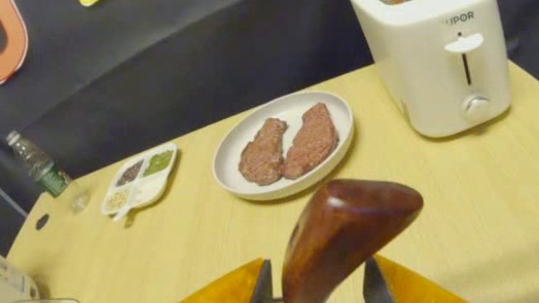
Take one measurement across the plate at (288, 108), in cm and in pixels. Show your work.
Actual size ≈ 20.7 cm
Opposite edges: (217, 180), (352, 113)
Size in the image = √((352 − 217)² + (180 − 113)²) = 151 px
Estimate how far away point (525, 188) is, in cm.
24.8
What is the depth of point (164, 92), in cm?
68.8
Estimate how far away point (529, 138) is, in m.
0.288
